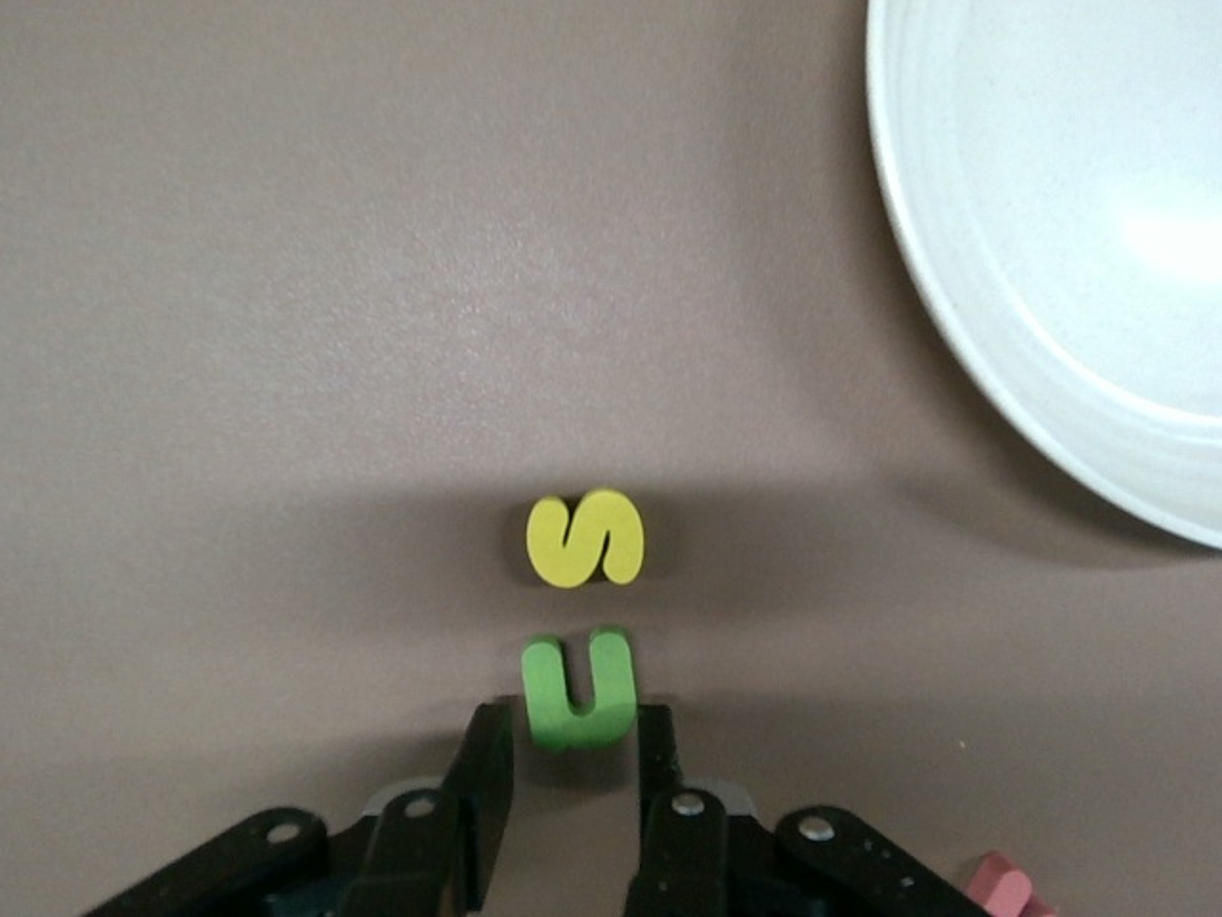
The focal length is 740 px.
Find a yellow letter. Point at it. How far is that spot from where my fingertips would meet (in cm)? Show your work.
Where the fingertips would meet: at (570, 746), depth ≈ 16.4 cm
Yellow letter: at (566, 549), depth ≈ 15.5 cm
Ahead = object depth - fingertip depth = 15.5 - 16.4 = -0.9 cm
Right of the fingertips ≈ 0.0 cm
Down from the fingertips ≈ -4.5 cm
Distance = √(ahead² + right² + down²) = √((-0.9)² + 0.0² + (-4.5)²) = 4.6 cm
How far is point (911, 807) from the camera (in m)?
0.171
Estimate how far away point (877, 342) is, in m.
0.166
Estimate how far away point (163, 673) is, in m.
0.157
